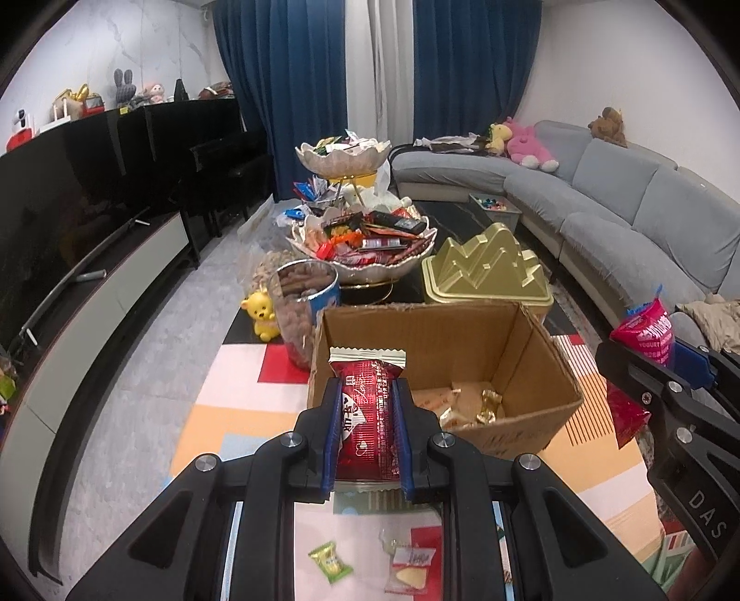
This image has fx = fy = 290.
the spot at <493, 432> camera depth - 18.8 centimeters
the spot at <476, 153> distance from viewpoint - 181.4 centimeters
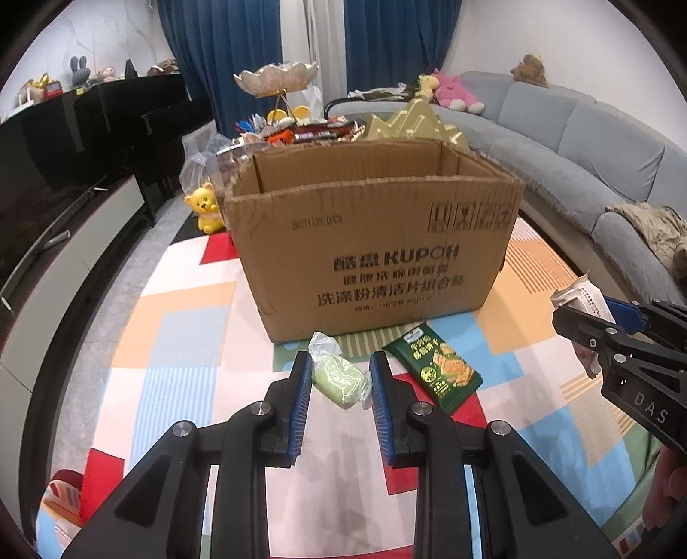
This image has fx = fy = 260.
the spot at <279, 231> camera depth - 16.5 centimeters
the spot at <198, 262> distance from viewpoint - 36.4 centimeters
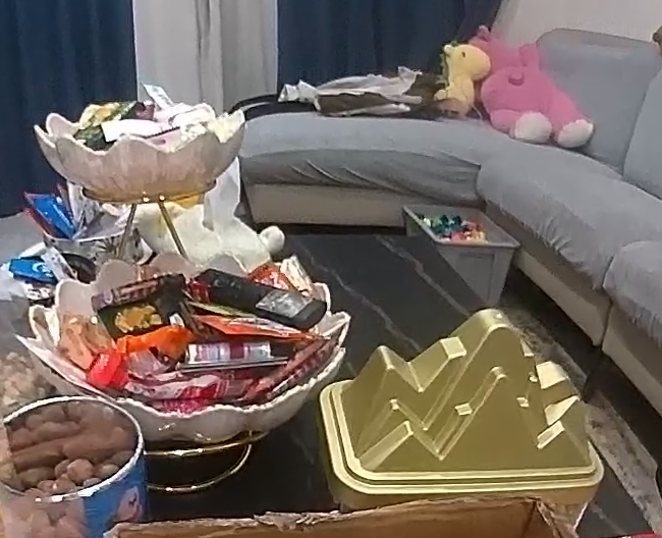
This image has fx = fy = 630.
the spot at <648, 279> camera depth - 115.7 centimeters
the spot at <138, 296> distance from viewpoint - 57.3 centimeters
